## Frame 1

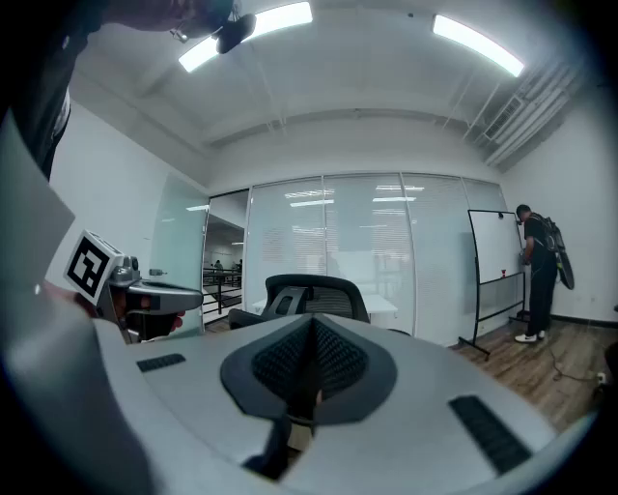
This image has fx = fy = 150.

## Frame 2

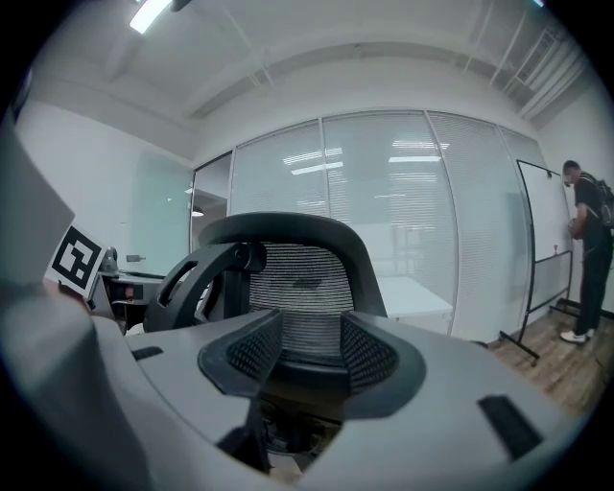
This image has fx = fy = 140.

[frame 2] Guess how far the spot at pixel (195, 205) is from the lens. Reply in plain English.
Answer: I'd estimate 1.84 meters.
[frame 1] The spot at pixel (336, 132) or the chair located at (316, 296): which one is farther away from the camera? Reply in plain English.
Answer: It would be the spot at pixel (336, 132).
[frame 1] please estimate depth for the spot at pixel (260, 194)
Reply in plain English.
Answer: Looks like 2.02 meters.
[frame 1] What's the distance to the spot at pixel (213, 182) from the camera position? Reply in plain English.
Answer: 2.29 meters.
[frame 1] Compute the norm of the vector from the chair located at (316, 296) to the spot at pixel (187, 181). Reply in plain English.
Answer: Close to 2.66 meters.
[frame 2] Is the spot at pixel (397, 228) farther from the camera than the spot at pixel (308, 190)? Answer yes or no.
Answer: no
